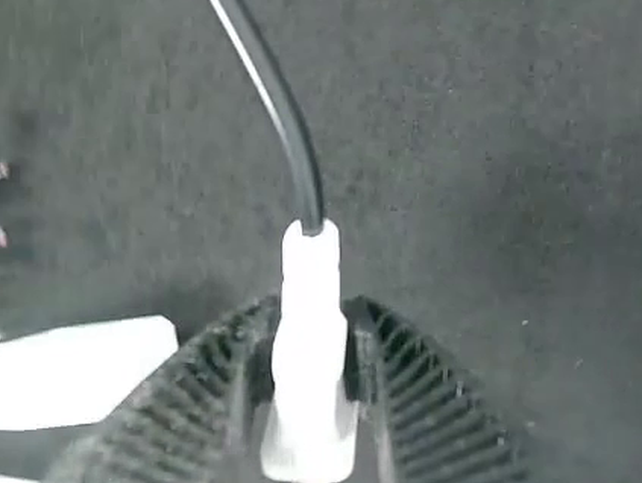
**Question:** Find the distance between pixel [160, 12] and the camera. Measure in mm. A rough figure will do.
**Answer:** 194

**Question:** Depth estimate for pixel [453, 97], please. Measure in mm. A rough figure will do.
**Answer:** 195

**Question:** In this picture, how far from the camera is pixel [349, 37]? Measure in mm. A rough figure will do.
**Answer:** 194

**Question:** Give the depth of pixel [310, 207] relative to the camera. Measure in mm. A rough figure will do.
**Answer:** 113

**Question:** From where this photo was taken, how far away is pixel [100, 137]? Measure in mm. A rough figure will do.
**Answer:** 197

